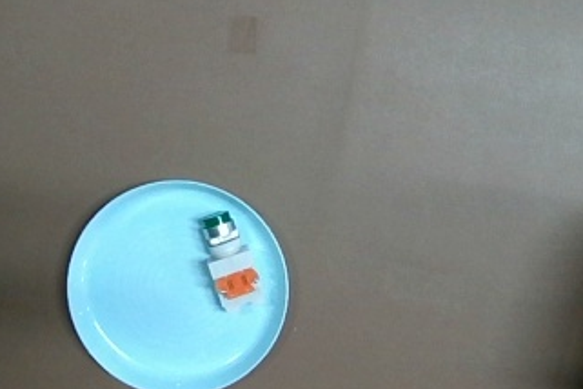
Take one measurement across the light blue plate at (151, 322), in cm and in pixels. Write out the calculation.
True size ~ 18.4 cm
Edges: (68, 288), (287, 288)
Apparent size = 287 - 68 = 219 px
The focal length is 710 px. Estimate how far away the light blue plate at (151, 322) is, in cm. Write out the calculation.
Distance from the camera = focal length * true size / apparent size = 710 * 18.4 / 219 = 59.7 cm
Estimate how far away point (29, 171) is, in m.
0.587
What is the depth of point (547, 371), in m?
0.609
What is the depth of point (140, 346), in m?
0.603
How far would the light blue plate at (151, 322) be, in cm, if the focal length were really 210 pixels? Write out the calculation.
Distance from the camera = focal length * true size / apparent size = 210 * 18.4 / 219 = 17.6 cm
